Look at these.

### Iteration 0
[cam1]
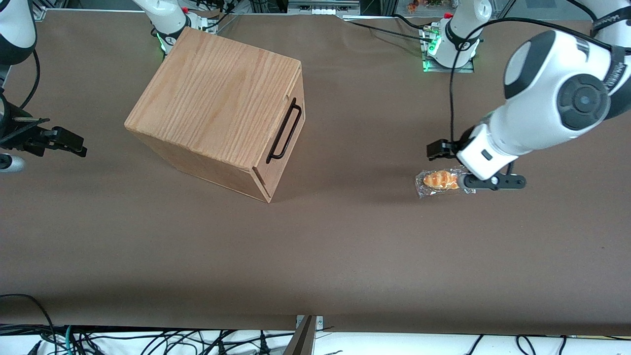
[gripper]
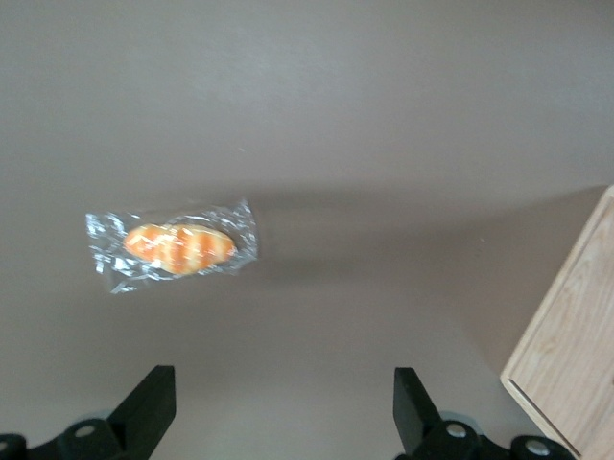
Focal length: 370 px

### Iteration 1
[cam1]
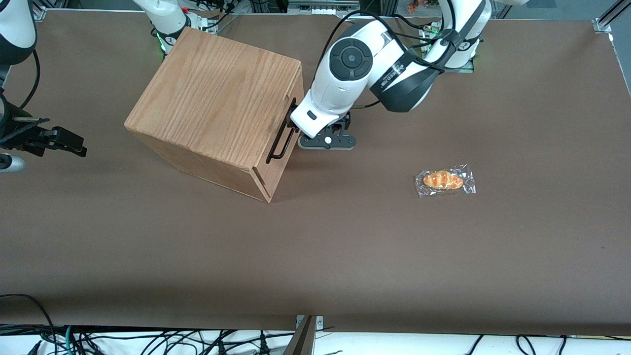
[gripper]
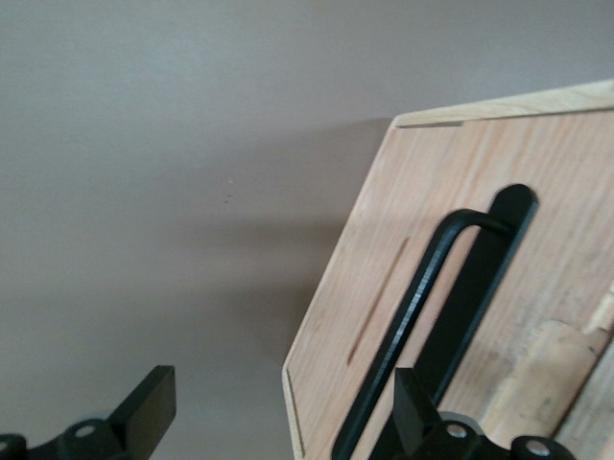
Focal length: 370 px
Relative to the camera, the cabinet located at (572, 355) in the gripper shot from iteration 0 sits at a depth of 484 mm.
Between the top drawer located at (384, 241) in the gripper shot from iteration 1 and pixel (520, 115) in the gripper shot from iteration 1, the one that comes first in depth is pixel (520, 115) in the gripper shot from iteration 1.
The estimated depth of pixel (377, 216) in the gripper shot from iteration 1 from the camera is 357 mm.
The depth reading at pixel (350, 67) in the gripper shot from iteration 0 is 444 mm.
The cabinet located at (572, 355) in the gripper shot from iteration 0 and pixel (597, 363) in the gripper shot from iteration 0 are 35 mm apart.
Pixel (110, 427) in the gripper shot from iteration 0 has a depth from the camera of 105 mm.
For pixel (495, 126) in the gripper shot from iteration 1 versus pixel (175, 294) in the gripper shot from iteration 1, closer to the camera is pixel (495, 126) in the gripper shot from iteration 1.
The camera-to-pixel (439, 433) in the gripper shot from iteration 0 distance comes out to 102 mm.
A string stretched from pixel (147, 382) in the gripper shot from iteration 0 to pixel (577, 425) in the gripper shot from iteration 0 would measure 528 mm.
